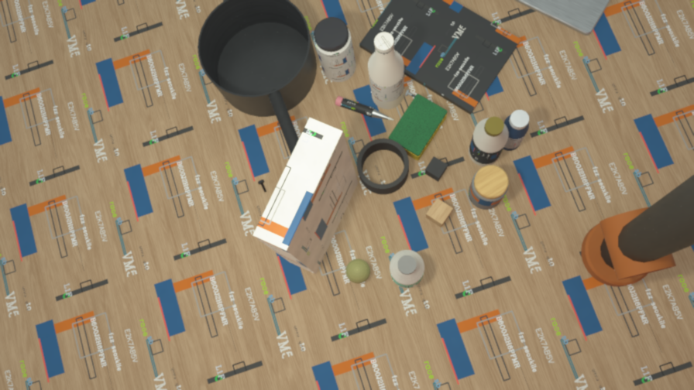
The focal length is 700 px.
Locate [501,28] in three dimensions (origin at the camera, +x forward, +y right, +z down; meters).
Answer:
(1.291, 0.287, -0.310)

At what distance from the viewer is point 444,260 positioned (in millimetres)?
1223

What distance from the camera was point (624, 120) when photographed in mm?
1249

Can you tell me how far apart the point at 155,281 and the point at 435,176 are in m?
0.539

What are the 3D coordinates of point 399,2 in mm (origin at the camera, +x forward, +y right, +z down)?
(1319, 99, -365)

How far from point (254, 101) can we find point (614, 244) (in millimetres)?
641

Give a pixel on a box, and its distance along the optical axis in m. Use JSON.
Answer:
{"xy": [309, 197], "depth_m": 0.946}

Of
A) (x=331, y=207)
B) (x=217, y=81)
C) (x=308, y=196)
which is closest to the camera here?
(x=308, y=196)

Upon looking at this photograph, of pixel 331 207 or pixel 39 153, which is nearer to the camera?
pixel 331 207

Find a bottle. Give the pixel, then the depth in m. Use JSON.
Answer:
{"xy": [407, 268], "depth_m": 1.109}

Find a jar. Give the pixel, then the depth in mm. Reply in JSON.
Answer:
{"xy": [334, 49], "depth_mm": 1167}

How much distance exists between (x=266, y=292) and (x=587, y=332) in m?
0.557

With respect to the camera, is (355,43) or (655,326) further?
(355,43)

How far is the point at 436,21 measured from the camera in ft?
4.281

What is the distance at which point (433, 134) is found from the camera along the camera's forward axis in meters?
1.243

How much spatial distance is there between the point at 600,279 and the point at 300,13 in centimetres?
69.0

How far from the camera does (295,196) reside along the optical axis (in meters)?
0.948

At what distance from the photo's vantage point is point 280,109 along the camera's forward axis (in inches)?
46.42

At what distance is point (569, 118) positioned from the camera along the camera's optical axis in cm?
125.8

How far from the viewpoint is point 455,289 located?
1210mm
